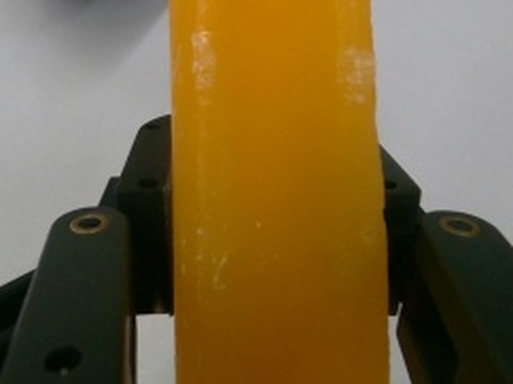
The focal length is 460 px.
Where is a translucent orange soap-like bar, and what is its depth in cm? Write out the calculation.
Location: (276, 160)
Edges: (172, 167), (377, 162)
Size in the image = √((377 − 172)² + (167 − 162)²) = 205 px
Real size ≈ 3.4 cm
Distance = focal length × real size ÷ size in the image = 460 × 3.4 ÷ 205 = 7.6 cm
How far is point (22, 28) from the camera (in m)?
0.232
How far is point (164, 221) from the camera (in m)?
0.083
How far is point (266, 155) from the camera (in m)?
0.074
